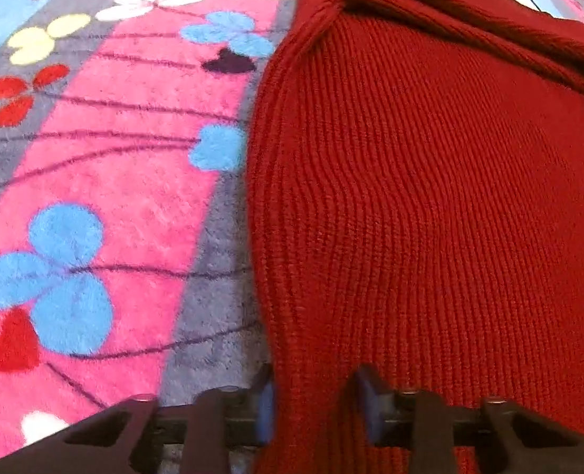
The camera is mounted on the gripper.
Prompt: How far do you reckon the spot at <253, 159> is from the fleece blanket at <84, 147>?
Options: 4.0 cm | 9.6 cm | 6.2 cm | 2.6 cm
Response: 9.6 cm

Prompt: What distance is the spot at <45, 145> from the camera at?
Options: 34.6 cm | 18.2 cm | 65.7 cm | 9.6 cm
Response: 18.2 cm

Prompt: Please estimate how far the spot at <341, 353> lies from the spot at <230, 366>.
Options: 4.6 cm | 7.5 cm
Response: 4.6 cm

